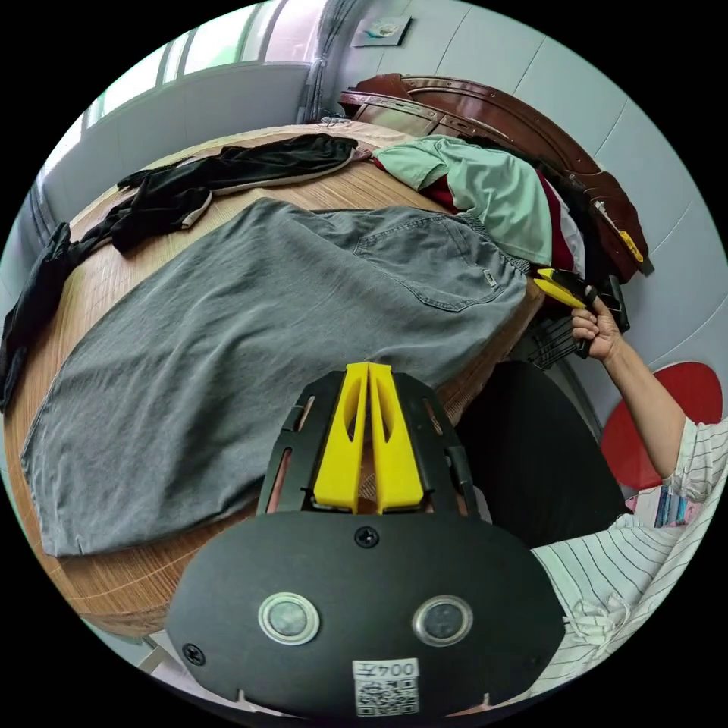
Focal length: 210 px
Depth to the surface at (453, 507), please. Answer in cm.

~5.7 cm

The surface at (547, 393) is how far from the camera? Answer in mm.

~247 mm

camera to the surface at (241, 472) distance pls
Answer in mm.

~153 mm

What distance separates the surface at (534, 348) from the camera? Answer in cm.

~113.6 cm

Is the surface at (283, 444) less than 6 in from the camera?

yes

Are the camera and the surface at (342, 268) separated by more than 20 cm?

yes

